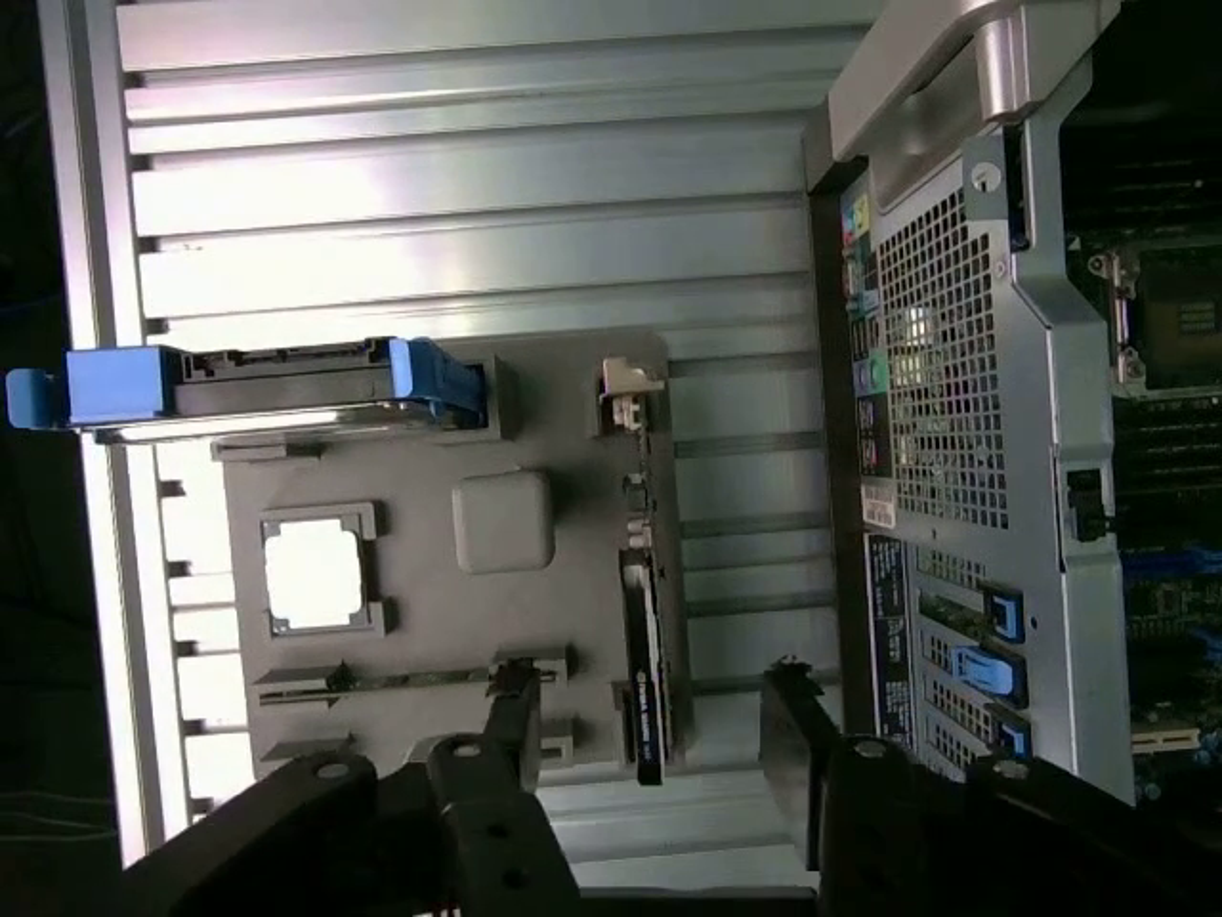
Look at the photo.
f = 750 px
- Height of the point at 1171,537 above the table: 0.02 m.
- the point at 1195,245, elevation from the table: 0.02 m.
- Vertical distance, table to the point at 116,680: 0.00 m.
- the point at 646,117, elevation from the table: 0.00 m.
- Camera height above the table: 0.37 m.
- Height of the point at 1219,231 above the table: 0.02 m.
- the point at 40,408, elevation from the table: 0.17 m.
